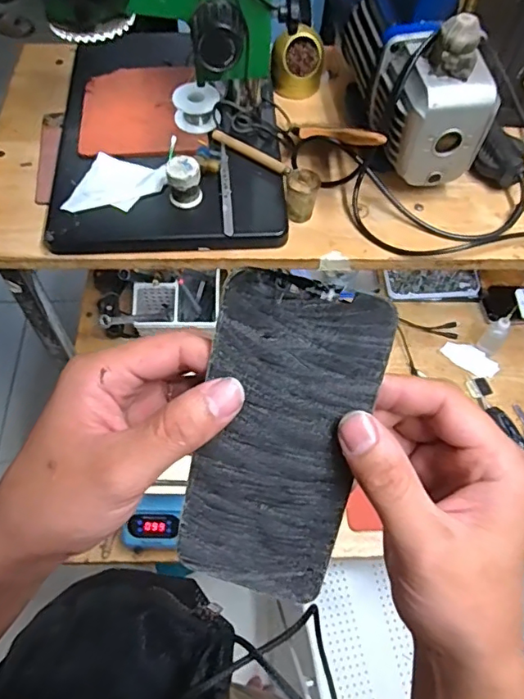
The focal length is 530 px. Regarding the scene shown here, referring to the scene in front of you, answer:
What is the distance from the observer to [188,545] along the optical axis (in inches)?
10.45

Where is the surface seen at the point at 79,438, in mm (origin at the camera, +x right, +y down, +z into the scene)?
(-79, 38, 226)

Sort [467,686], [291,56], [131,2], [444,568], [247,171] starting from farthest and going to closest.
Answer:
[291,56]
[247,171]
[131,2]
[467,686]
[444,568]

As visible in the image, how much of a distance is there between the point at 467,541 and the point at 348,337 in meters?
0.097

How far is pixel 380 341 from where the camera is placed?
228 mm

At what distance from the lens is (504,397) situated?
92.5cm

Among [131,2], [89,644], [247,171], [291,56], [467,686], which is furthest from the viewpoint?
[291,56]

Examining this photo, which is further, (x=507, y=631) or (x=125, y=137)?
(x=125, y=137)

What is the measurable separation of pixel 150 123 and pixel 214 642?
55.5cm

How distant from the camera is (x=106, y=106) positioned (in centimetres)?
64.8

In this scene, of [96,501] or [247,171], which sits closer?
[96,501]

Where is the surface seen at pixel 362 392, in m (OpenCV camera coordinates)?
(0.044, 0.019, 0.233)

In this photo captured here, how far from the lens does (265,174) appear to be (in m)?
0.603

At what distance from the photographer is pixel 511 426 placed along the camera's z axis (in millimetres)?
868

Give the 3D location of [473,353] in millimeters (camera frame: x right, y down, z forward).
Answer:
(382, 9, 964)

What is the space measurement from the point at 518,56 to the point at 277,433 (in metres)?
0.572

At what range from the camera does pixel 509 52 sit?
1.967 feet

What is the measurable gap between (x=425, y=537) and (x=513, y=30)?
593 millimetres

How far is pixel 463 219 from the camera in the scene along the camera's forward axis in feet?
1.976

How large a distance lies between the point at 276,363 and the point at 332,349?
0.025m

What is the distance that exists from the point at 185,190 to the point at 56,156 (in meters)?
0.190

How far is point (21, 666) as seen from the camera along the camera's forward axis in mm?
360

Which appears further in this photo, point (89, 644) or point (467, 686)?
point (89, 644)
